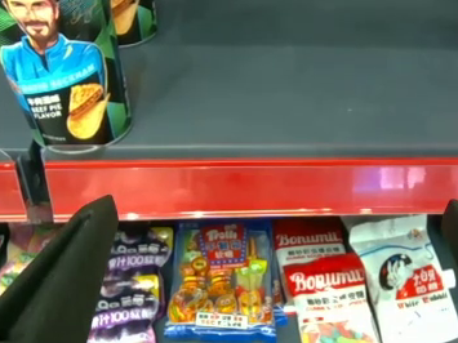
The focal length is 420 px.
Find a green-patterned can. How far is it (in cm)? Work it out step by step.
Position in the image: (52, 41)
Edge pixels: (6, 76), (118, 54)
Span in pixels = √((118 − 6)² + (76 − 54)²) = 114 px
Real span ≈ 6.2 cm
Depth = focal length × real span ÷ span in pixels = 420 × 6.2 ÷ 114 = 22.8 cm
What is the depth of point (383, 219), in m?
0.705
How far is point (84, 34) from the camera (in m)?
0.220
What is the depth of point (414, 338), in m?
0.631
